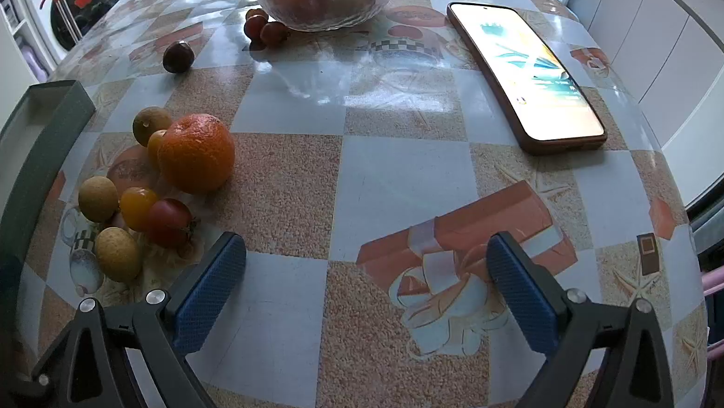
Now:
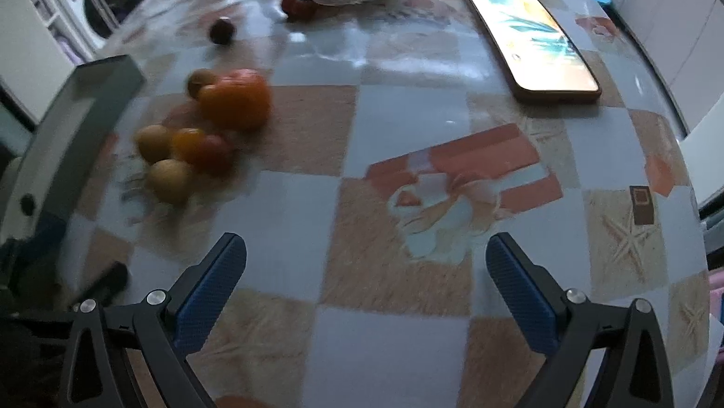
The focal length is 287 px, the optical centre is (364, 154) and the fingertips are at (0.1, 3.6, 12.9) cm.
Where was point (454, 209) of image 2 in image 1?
[466, 293]
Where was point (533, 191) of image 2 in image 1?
[548, 259]
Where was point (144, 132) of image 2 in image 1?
[89, 184]
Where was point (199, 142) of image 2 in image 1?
[151, 208]
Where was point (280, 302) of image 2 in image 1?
[269, 406]
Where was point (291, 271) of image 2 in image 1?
[278, 373]
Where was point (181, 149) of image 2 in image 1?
[130, 213]
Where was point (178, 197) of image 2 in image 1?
[129, 275]
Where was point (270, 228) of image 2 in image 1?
[246, 322]
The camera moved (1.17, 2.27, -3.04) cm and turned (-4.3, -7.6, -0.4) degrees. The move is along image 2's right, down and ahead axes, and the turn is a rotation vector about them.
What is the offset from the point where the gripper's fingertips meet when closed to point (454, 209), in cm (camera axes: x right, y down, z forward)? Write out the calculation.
Match in image 1: (466, 293)
Lens distortion: too large to triangulate
Depth by eye ~ 12.8 cm
Right of the camera ~ 4.2 cm
Down from the camera ~ 2.6 cm
Offset = (right, down, depth) - fingertips = (4.2, 2.6, 12.8) - (0.1, 3.6, 12.9) = (4.1, -1.0, -0.1) cm
Would closing now pinch that exact spot? maybe
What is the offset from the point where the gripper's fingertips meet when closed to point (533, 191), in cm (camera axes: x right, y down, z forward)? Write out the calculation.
Match in image 1: (548, 259)
Lens distortion: too large to triangulate
Depth by eye ~ 12.7 cm
Right of the camera ~ 8.6 cm
Down from the camera ~ 1.9 cm
Offset = (right, down, depth) - fingertips = (8.6, 1.9, 12.7) - (0.1, 3.6, 12.9) = (8.5, -1.7, -0.2) cm
Would closing now pinch that exact spot? no
